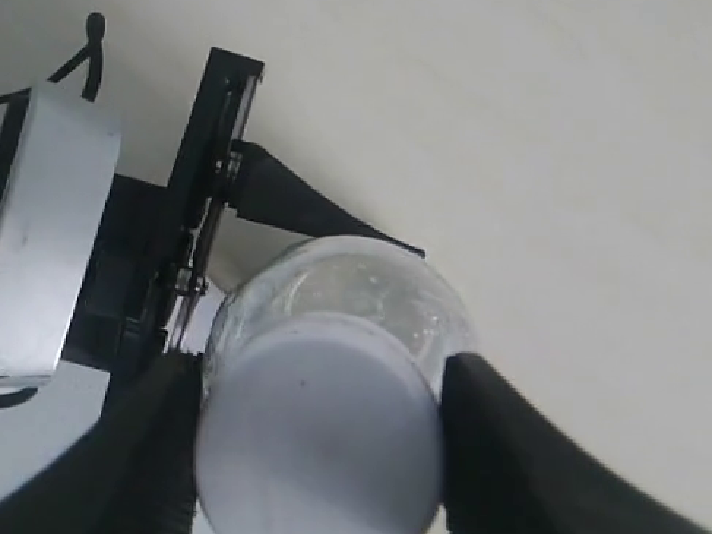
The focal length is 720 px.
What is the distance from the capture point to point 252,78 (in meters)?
0.25

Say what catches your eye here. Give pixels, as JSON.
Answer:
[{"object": "white bottle cap", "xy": [319, 433]}]

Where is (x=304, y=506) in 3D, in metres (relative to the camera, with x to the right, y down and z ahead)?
(-0.006, 0.030, 0.092)

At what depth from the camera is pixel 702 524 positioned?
34.2cm

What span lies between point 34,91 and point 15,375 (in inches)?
2.65

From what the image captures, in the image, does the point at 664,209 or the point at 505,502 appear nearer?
the point at 505,502

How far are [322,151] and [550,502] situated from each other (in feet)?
0.94

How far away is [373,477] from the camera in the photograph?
0.271ft

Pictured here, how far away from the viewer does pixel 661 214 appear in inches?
13.60

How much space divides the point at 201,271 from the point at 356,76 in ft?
0.52

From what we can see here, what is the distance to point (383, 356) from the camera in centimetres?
11.1

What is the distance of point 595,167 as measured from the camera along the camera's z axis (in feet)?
1.14

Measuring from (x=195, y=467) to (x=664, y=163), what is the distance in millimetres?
300

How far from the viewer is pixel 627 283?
345mm

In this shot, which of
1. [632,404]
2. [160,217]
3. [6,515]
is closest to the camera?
[6,515]

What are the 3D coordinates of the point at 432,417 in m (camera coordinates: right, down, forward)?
(0.011, 0.022, 0.110)

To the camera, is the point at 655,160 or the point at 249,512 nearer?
the point at 249,512

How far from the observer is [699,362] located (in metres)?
0.34
